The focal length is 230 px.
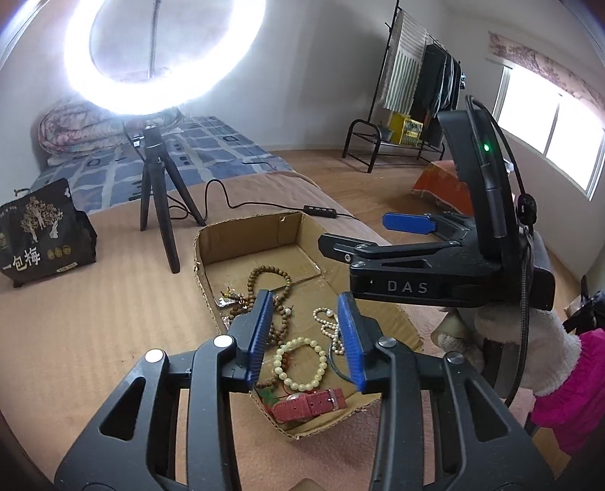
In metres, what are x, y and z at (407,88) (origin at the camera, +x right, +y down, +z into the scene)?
(0.901, -1.304, 1.571)

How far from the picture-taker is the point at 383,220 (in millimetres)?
225

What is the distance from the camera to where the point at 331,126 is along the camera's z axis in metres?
1.942

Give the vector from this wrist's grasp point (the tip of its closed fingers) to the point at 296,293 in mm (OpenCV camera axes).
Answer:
(-9, 38, 170)

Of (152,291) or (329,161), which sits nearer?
(152,291)

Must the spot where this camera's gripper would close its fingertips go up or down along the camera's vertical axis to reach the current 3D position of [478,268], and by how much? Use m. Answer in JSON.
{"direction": "up", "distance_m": 0.020}

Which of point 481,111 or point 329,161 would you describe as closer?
point 481,111

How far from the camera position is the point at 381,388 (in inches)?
2.54

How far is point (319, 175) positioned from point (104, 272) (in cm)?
141.8

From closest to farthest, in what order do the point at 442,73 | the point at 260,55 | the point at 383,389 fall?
1. the point at 383,389
2. the point at 260,55
3. the point at 442,73

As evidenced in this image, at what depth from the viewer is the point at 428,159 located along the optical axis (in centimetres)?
273.5

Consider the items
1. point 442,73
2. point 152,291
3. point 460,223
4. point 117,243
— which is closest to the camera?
point 460,223

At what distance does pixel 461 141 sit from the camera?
0.086 metres

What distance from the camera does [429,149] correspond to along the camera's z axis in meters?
2.467

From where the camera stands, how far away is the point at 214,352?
0.070 m

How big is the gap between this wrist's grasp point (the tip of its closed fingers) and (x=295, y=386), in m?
0.128

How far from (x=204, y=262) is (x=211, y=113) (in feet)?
4.657

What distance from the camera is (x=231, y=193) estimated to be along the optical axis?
0.480 m

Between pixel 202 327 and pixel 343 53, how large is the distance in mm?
2142

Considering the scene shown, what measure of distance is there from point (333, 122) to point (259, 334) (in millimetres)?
2165

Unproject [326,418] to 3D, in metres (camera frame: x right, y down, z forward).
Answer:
(0.020, 0.154, 0.154)

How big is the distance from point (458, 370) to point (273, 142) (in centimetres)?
190.3

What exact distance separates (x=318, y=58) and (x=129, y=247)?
6.188 ft

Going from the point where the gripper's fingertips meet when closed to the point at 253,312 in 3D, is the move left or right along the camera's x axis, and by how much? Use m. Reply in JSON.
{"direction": "left", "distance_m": 0.022}

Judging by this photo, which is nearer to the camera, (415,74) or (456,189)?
(456,189)

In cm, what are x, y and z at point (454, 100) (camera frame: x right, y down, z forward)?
(152.8, -139.3, 167.2)

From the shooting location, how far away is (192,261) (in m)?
0.318
